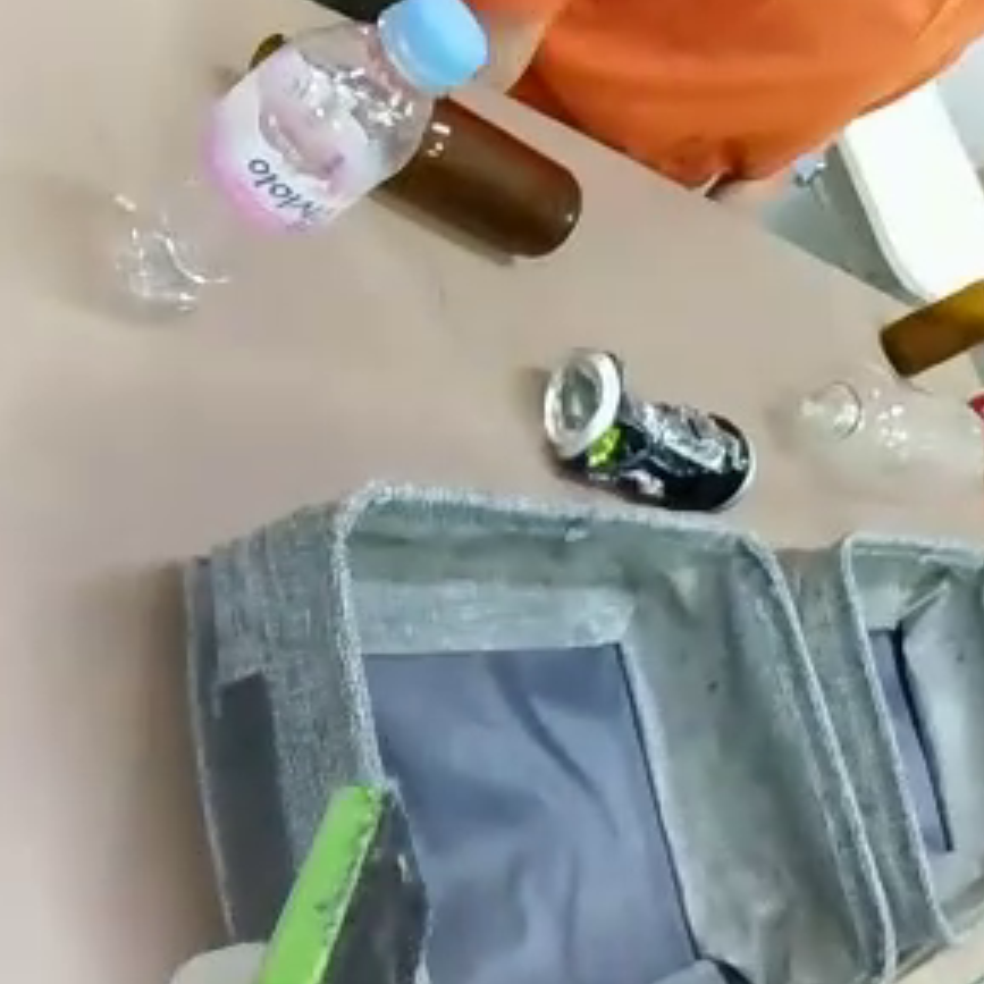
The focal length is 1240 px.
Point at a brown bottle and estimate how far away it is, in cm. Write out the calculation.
Location: (474, 175)
Edges: (461, 234), (517, 141)
Span in pixels = sqrt((517 - 461)^2 + (234 - 141)^2) = 109 px
True span ≈ 5.6 cm
Distance = focal length * true span / span in pixels = 1240 * 5.6 / 109 = 63.7 cm
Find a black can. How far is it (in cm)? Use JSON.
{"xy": [662, 454], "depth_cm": 63.9}
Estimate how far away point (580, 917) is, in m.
0.48
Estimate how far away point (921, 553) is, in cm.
70.6
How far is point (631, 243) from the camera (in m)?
0.79
